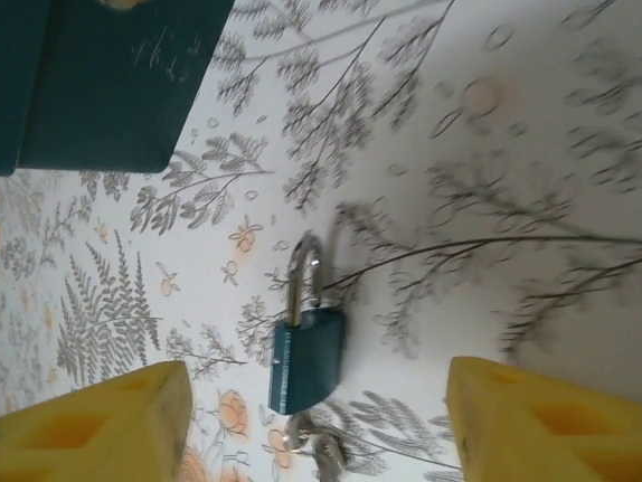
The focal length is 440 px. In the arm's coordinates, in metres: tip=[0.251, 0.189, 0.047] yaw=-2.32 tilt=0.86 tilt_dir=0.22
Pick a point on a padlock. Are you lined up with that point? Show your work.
Padlock: at (308, 357)
Going straight down, the gripper lands at: (406, 344)
Error right in the picture ≈ -0.022 m
Error up in the picture ≈ -0.004 m
Picture right, in the arm's axes = (cos(yaw), sin(yaw)) = (cos(-2.32), sin(-2.32)) = (-0.681, -0.732)
Picture up, in the arm's axes = (-sin(yaw), cos(yaw)) = (0.732, -0.681)
Move = error right × picture right + error up × picture up = -0.022 × (-0.681, -0.732) + (-0.004) × (0.732, -0.681) = (0.012, 0.019) m
Goal = tip + move = (0.251, 0.189) + (0.012, 0.019) = (0.263, 0.208) m
Length of the move = √(0.012² + 0.019²) = 0.022 m
Lined up (within 0.02 m)? 0.022 ≥ 0.02, so no
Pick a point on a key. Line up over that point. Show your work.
Key: at (319, 445)
Going straight down, the gripper lands at: (406, 344)
Error right in the picture ≈ -0.033 m
Error up in the picture ≈ -0.038 m
Picture right, in the arm's axes = (cos(yaw), sin(yaw)) = (cos(-2.32), sin(-2.32)) = (-0.681, -0.732)
Picture up, in the arm's axes = (-sin(yaw), cos(yaw)) = (0.732, -0.681)
Move = error right × picture right + error up × picture up = -0.033 × (-0.681, -0.732) + (-0.038) × (0.732, -0.681) = (-0.005, 0.050) m
Goal = tip + move = (0.251, 0.189) + (-0.005, 0.050) = (0.246, 0.239) m
Length of the move = √((-0.005)² + 0.050²) = 0.050 m
Lined up already (within 0.02 m)? 0.050 ≥ 0.02, so no
